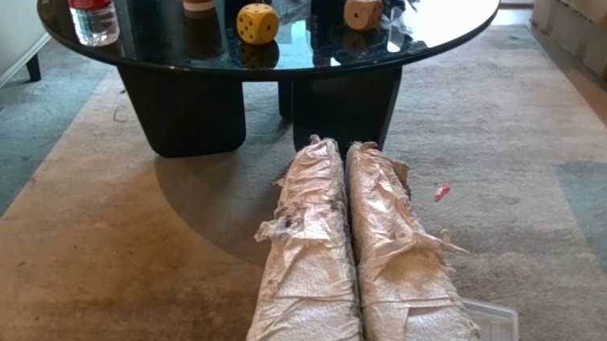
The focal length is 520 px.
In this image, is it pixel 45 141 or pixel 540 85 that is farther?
pixel 540 85

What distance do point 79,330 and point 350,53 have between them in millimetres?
667

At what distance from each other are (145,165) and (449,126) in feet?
2.700

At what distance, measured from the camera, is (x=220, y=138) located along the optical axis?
130.7 cm

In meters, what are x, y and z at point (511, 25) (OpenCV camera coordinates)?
(0.810, -0.565, 2.042)

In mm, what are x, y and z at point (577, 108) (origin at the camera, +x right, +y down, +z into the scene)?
(804, -181, 1530)

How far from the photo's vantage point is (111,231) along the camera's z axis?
1099 mm

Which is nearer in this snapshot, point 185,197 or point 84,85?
point 185,197

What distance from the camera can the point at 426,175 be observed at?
126.3cm

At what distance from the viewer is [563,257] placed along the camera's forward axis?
103.9 centimetres

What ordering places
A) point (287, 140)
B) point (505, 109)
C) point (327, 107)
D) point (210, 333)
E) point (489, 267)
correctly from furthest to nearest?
point (505, 109) → point (287, 140) → point (327, 107) → point (489, 267) → point (210, 333)

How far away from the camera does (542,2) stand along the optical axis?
1957 millimetres

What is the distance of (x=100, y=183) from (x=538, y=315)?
3.259 ft

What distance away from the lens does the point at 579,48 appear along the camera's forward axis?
69.61 inches

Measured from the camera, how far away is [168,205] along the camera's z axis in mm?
1168

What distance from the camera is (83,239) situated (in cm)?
108.1

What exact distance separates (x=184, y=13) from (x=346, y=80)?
33.7cm

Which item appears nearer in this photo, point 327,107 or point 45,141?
point 327,107

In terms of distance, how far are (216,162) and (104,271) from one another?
1.326 ft

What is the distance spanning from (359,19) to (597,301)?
67.6 cm

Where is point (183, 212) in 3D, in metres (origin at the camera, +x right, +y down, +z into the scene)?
(-0.270, 0.097, 1.147)

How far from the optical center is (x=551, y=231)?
110.4cm

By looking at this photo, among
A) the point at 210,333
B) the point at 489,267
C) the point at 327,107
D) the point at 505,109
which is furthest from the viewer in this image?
the point at 505,109
